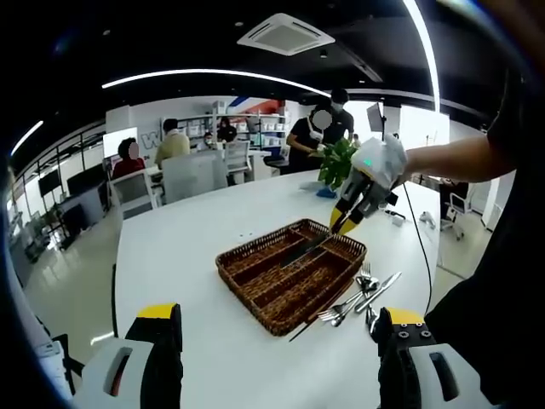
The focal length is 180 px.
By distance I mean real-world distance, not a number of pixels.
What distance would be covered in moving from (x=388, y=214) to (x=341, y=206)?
2.114 feet

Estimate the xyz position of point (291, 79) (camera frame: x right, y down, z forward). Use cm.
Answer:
(25.5, -381.8, 375.9)

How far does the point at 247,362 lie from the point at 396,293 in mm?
387

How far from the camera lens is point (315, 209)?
82.8 cm

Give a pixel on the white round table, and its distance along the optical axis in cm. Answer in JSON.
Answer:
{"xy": [187, 256], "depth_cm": 48.9}

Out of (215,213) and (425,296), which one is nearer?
(425,296)

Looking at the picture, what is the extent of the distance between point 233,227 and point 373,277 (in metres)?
0.51

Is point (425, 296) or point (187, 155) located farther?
point (187, 155)

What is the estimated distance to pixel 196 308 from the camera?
1.074 feet

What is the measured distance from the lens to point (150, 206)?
147.4 cm

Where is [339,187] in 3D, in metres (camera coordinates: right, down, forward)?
(0.321, -0.183, 0.962)

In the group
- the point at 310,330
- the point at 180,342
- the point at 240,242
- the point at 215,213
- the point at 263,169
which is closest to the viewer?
the point at 180,342

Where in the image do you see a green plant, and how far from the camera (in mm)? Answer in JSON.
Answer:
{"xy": [337, 162], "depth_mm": 817}

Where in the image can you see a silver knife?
(308, 248)

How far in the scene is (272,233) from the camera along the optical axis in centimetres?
54.2

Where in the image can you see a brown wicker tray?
(255, 294)

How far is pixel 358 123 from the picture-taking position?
465.6 centimetres

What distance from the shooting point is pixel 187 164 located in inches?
42.20

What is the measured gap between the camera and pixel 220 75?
10.775 ft

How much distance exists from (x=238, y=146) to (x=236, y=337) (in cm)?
293.4

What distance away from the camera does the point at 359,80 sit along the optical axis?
10.848ft
